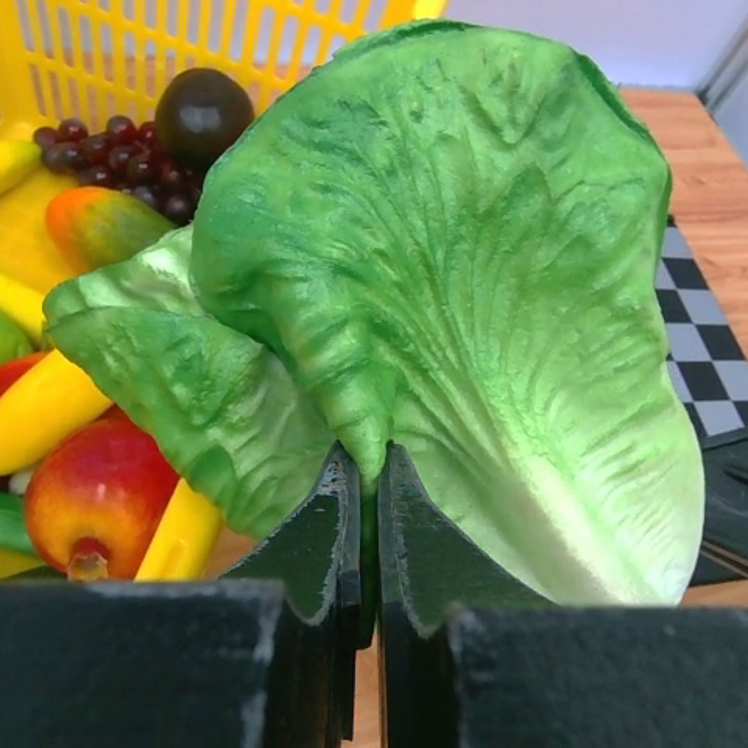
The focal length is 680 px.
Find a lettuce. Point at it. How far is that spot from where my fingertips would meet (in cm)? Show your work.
Where the fingertips would meet: pixel (372, 459), depth ≈ 14.9 cm
Lettuce: pixel (454, 296), depth ≈ 13.4 cm
Ahead = object depth − fingertip depth = 13.4 − 14.9 = -1.5 cm
Right of the fingertips ≈ 1.6 cm
Down from the fingertips ≈ -3.4 cm
Straight-line distance = √(ahead² + right² + down²) = √((-1.5)² + 1.6² + (-3.4)²) = 4.0 cm
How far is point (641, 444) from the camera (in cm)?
15.4
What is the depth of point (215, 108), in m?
0.42
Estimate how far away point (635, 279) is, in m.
0.14
